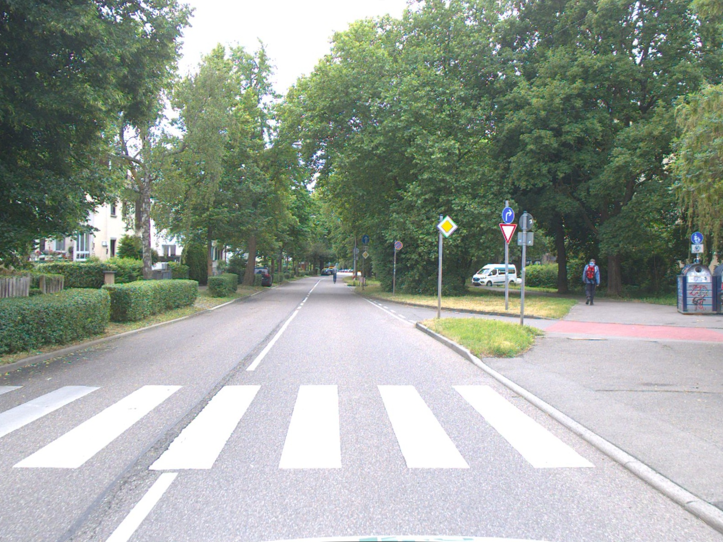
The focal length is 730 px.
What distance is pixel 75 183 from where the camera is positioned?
14746 mm

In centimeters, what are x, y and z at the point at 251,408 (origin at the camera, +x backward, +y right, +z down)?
(-799, -120, 143)

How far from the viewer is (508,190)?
1493 inches

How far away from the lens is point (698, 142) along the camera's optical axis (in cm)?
1477

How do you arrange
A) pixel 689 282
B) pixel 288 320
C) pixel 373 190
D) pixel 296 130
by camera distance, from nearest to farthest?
pixel 288 320, pixel 689 282, pixel 296 130, pixel 373 190

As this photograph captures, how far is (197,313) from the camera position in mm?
24678

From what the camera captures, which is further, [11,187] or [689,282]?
[689,282]

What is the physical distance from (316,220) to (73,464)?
242 feet

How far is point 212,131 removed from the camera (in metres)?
26.8

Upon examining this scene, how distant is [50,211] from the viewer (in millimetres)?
12920

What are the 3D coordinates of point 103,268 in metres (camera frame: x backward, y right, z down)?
(-35.44, -12.44, -0.11)

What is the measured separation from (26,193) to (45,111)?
5.45 ft

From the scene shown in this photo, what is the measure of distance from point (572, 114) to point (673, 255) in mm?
16468

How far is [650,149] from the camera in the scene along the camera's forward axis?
31493mm

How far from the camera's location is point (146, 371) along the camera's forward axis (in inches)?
427

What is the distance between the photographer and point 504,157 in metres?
38.7

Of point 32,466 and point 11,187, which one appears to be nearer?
point 32,466

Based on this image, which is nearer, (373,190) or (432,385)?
(432,385)

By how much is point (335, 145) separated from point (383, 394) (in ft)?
113

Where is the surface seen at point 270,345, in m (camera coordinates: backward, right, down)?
(-14.76, -1.82, 1.44)

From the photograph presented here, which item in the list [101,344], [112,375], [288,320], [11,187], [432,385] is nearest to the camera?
[432,385]

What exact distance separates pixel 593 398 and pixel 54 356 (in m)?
8.78

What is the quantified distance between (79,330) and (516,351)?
8.33 meters
